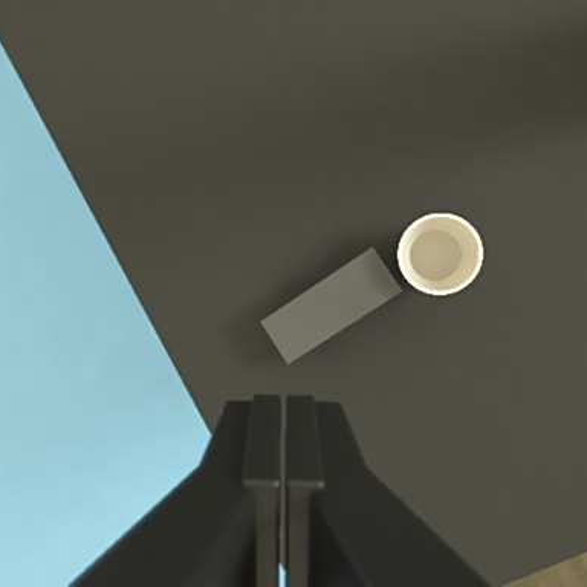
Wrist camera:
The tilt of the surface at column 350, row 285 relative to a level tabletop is 0 deg.
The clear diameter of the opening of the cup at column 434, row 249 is 0.045 m.
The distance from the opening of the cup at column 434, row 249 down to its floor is 0.042 m.
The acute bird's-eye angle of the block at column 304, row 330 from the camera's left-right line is 34 deg.
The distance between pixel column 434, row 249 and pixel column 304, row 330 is 0.102 m.
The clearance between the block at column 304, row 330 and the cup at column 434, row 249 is 0.008 m.
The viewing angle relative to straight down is 11 deg.
